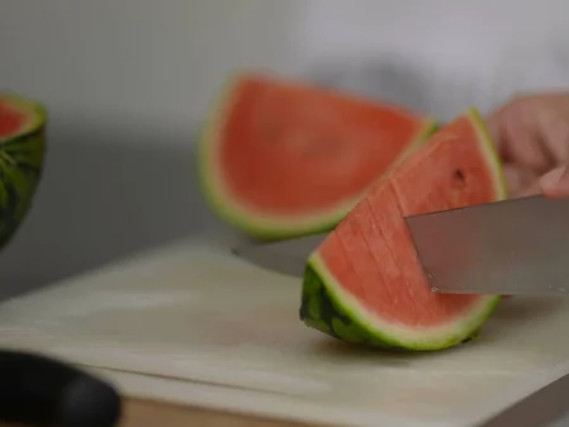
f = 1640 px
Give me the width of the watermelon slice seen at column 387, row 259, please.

8.1 cm

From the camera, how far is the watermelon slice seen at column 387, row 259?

78.0 cm

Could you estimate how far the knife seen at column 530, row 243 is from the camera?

77.0 cm

